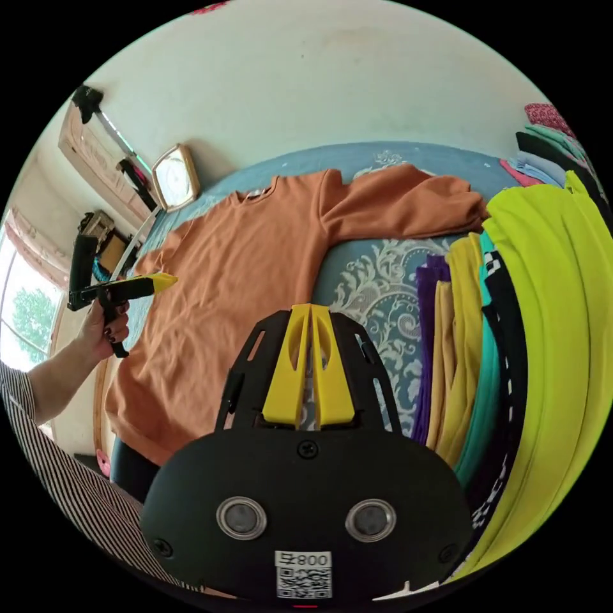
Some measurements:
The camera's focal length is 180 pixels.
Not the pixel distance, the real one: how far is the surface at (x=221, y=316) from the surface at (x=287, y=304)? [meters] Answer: Approx. 0.137 meters
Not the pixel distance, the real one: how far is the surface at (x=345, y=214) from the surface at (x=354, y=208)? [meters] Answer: Approx. 0.025 meters
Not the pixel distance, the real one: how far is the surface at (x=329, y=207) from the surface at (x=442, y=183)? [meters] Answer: Approx. 0.269 meters
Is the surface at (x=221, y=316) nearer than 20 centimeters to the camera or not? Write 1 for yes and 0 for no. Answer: 0
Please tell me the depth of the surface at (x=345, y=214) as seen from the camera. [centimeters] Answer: Approx. 30.9 centimeters
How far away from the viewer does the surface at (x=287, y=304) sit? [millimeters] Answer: Approx. 288 millimeters
